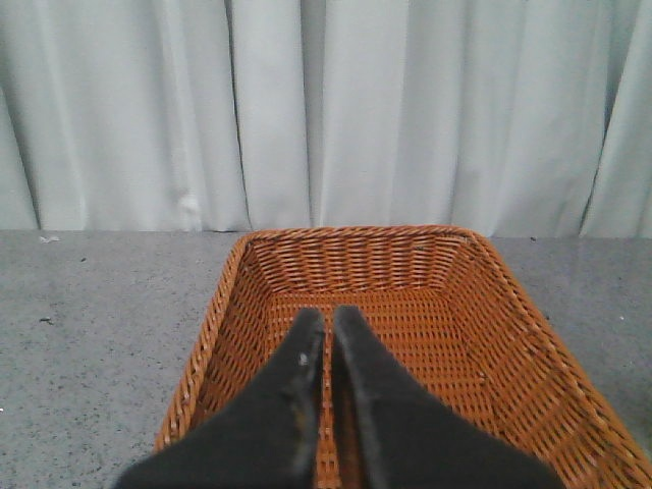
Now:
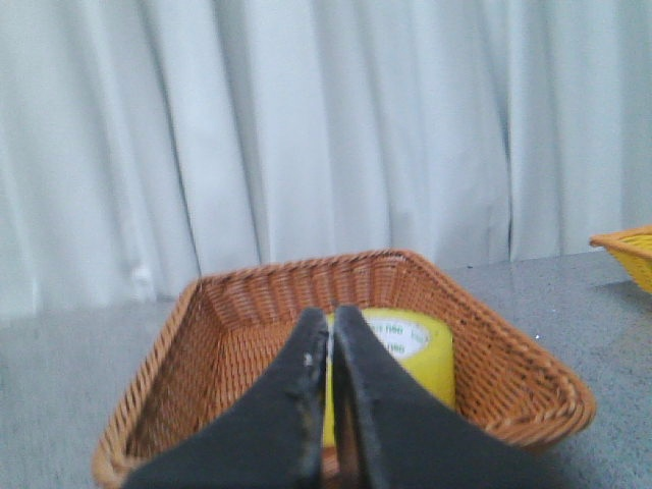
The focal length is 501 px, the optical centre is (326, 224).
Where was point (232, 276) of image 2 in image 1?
[283, 234]
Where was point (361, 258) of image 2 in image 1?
[421, 233]
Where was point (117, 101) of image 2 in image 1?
[173, 17]
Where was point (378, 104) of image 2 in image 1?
[465, 45]
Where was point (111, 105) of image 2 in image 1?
[166, 20]
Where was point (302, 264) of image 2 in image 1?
[357, 231]
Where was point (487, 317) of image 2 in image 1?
[563, 360]
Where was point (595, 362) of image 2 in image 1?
out of view
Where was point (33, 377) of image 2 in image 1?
[80, 312]
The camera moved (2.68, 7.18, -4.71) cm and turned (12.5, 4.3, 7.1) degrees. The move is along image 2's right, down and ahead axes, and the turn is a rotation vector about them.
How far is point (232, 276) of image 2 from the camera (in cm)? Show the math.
In image 1: (283, 234)
Lens distortion: small
With the camera's turn undone = (283, 234) rotated by (-12.5, -4.3, -7.1) degrees = (251, 354)
Disparity in y = 354 − 276 = 78 px
Pixels from centre = 354 − 224 = 130 px
Depth = (focal length × move down − pixels from centre × move ahead) / disparity = (501 × 7.18 − 130 × (-4.71)) / 78 = (3597.18 − (-612.3)) / 78 = 4209.48 / 78 = 54.0 cm
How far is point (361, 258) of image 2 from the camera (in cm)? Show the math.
In image 1: (421, 233)
Lens distortion: small
With the camera's turn undone = (421, 233) rotated by (-12.5, -4.3, -7.1) degrees = (392, 334)
Disparity in y = 334 − 258 = 76 px
Pixels from centre = 334 − 224 = 110 px
Depth = (focal length × move down − pixels from centre × move ahead) / disparity = (501 × 7.18 − 110 × (-4.71)) / 76 = (3597.18 − (-518.1)) / 76 = 4115.28 / 76 = 54.1 cm
